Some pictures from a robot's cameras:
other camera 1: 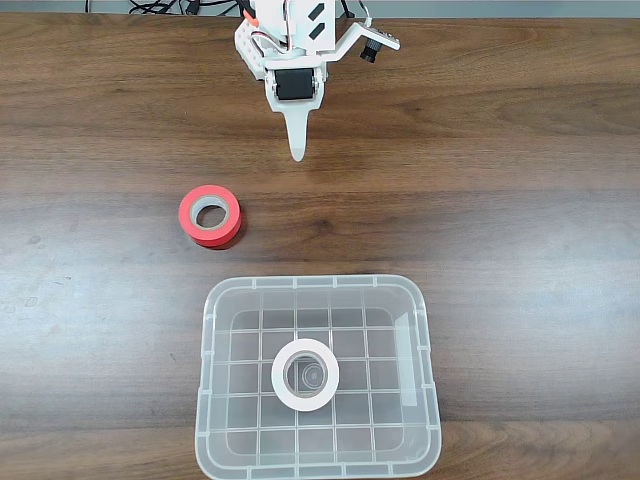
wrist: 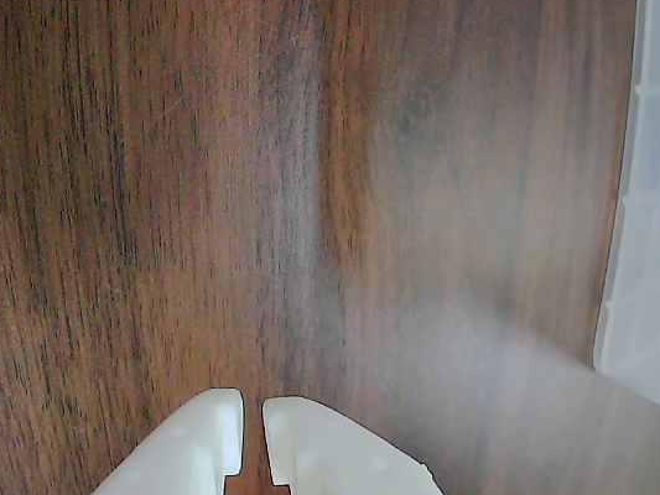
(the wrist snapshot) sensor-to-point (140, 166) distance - 10.6 centimeters
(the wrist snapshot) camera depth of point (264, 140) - 11.7 centimeters
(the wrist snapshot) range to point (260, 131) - 11.6 centimeters
